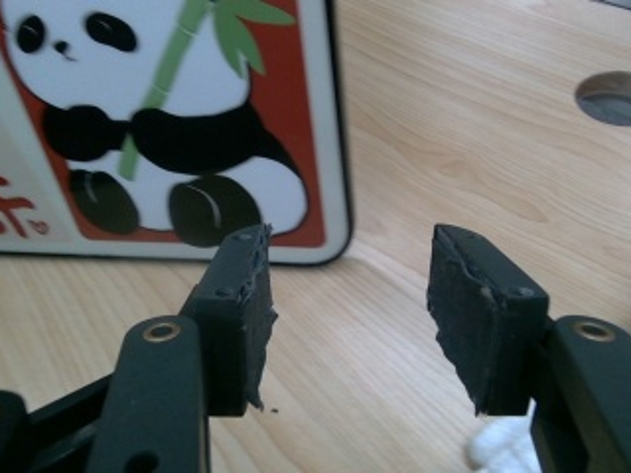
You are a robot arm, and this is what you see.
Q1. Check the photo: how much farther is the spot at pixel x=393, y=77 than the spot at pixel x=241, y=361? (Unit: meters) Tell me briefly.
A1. The gap is 0.232 m.

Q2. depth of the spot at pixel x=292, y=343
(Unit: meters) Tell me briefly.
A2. 0.210 m from the camera.

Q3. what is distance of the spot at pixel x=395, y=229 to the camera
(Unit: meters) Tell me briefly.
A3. I'd estimate 0.235 m.

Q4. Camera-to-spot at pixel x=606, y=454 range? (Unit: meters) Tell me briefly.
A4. Around 0.050 m.

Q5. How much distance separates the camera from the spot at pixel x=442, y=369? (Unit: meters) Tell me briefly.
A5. The spot at pixel x=442, y=369 sits about 0.190 m away.

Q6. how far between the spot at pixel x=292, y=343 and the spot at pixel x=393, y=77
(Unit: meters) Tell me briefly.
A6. 0.203 m or so.

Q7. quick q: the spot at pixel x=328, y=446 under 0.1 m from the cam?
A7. No

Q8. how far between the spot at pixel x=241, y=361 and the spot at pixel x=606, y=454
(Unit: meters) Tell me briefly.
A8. About 0.053 m, straight-line.

